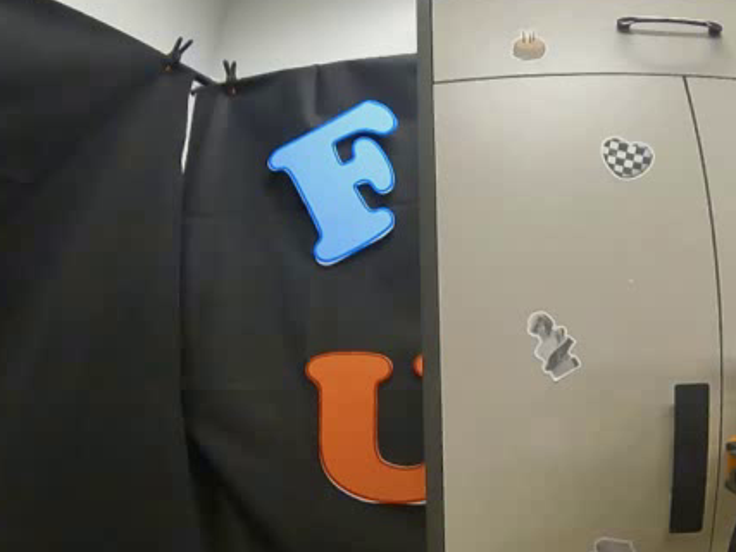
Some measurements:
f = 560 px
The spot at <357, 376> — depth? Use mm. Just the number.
977
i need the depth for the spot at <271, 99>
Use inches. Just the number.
45.3
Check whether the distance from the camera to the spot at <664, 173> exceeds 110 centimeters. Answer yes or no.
no
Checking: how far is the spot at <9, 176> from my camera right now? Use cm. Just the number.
74.6
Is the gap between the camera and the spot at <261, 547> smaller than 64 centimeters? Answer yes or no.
no
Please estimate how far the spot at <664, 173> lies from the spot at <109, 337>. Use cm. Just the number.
86.7
